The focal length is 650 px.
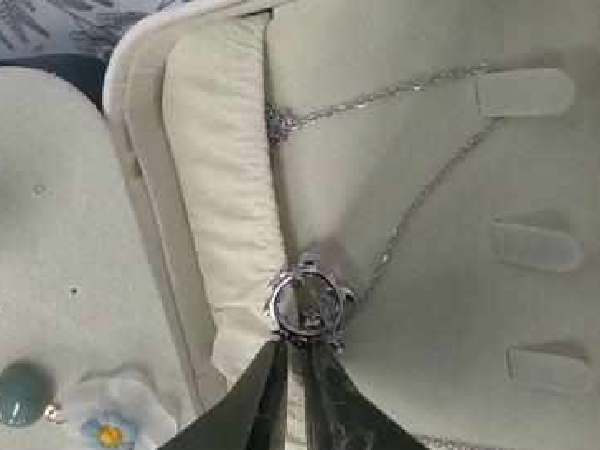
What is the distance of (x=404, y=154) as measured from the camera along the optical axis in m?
0.126

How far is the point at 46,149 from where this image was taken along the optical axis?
5.60 inches

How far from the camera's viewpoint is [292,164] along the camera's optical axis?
0.451 feet

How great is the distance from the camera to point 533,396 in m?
0.127

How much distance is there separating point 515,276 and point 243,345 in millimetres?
65

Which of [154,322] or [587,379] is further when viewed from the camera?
[154,322]

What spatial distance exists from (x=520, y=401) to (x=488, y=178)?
0.047m

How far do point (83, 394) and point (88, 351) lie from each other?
0.44 inches

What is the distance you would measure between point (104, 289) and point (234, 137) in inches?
1.84

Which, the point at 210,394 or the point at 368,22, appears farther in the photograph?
the point at 210,394

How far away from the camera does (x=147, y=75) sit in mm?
141

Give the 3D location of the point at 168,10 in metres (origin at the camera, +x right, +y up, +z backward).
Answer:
(-0.026, 0.043, -0.132)

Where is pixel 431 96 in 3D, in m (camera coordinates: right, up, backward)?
(0.024, 0.023, -0.120)

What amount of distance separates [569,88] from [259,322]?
0.276 feet

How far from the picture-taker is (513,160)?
0.376ft

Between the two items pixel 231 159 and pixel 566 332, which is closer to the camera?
pixel 566 332

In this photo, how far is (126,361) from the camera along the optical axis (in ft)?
0.498

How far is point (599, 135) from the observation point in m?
0.105

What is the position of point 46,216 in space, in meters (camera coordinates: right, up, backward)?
(-0.057, 0.002, -0.146)

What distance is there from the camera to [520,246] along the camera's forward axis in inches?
4.65

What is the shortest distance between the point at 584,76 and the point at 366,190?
4.5cm
